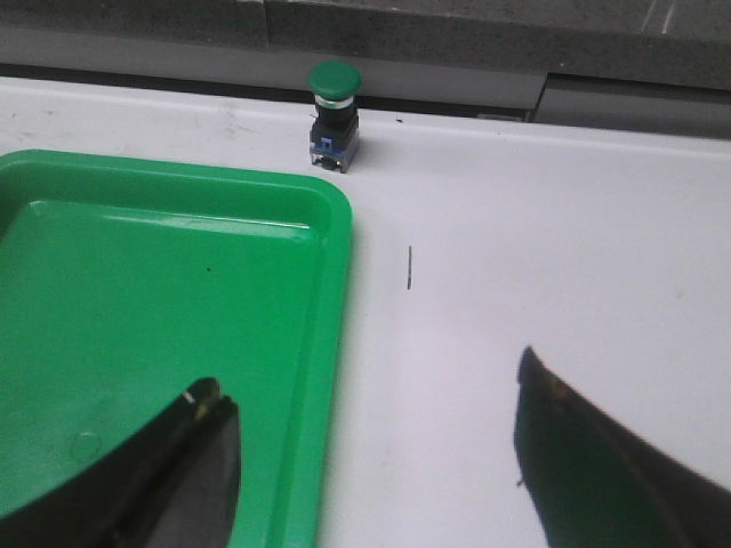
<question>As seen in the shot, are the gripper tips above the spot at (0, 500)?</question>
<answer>yes</answer>
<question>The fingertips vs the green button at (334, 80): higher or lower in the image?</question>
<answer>lower</answer>
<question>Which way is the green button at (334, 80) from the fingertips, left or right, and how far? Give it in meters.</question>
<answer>0.025 left</answer>
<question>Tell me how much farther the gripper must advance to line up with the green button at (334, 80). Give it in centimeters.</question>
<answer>31.8</answer>
